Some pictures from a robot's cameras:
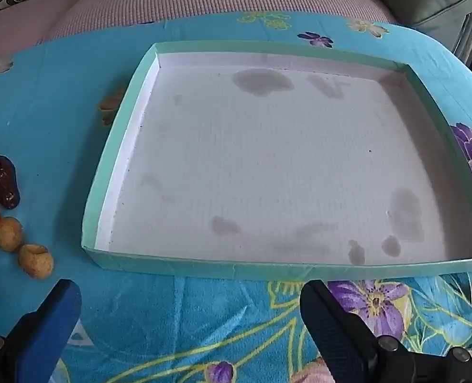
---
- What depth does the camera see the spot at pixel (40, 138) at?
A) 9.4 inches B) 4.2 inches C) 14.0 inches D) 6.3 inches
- A) 9.4 inches
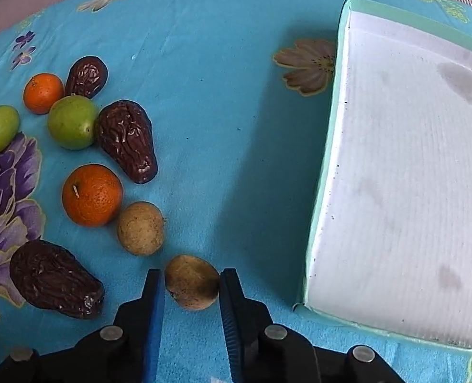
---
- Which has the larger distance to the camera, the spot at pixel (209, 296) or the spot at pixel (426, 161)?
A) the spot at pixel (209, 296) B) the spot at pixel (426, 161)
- B) the spot at pixel (426, 161)
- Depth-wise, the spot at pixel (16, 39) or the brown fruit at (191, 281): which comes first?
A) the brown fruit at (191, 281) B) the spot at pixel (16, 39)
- A) the brown fruit at (191, 281)
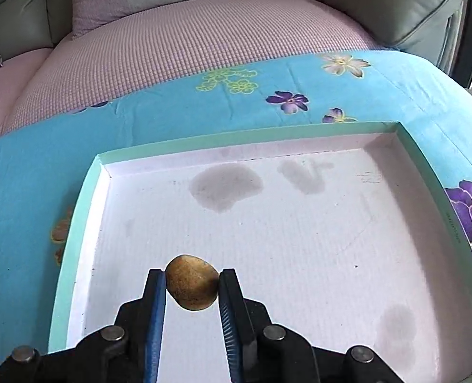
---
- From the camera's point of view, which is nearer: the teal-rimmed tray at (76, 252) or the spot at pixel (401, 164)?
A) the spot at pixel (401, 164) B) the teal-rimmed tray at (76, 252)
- B) the teal-rimmed tray at (76, 252)
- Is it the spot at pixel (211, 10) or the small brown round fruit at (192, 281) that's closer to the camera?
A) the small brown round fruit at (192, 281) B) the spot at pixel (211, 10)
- A) the small brown round fruit at (192, 281)
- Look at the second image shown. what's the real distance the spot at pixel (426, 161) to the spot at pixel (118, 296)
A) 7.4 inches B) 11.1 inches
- A) 7.4 inches
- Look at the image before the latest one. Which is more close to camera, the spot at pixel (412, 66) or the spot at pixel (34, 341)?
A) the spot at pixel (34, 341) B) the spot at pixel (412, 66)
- A) the spot at pixel (34, 341)
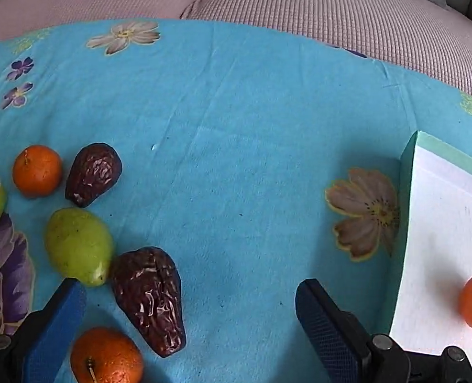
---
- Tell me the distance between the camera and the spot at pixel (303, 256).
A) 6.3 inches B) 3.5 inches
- A) 6.3 inches
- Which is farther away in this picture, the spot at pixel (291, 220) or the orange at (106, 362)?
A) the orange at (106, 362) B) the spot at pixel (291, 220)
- B) the spot at pixel (291, 220)
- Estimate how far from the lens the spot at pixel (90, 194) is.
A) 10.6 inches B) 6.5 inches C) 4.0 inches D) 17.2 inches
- B) 6.5 inches
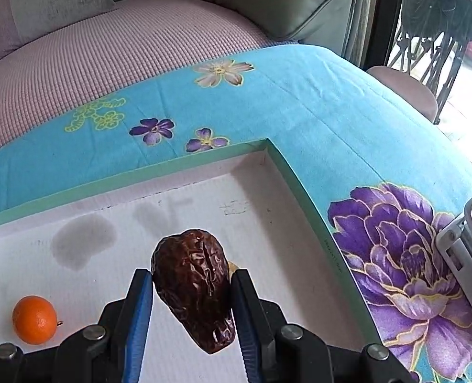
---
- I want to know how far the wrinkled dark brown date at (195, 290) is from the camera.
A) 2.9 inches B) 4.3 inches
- B) 4.3 inches
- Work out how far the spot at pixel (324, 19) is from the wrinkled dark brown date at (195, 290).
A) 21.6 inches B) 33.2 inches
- A) 21.6 inches
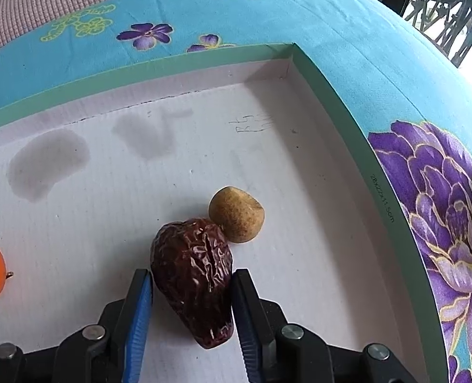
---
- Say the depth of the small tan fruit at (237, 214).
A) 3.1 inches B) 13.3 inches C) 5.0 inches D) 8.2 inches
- C) 5.0 inches
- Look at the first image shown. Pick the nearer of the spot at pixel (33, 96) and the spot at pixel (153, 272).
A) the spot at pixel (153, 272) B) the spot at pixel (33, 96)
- A) the spot at pixel (153, 272)
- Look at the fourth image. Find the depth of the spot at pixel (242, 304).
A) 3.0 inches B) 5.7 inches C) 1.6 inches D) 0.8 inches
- B) 5.7 inches
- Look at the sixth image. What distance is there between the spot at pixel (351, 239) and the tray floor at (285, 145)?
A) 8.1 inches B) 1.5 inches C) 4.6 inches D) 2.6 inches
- D) 2.6 inches
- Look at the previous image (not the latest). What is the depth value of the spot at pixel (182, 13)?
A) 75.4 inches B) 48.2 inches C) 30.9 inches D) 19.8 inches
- D) 19.8 inches
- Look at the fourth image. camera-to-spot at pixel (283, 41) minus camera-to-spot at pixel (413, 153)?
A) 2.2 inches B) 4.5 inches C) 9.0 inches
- B) 4.5 inches
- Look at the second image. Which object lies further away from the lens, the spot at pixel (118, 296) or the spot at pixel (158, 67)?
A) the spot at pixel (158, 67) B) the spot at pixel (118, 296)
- A) the spot at pixel (158, 67)
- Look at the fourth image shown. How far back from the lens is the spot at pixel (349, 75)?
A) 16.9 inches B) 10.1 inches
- B) 10.1 inches
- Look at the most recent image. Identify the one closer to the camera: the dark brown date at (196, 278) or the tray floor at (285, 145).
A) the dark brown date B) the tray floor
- A) the dark brown date
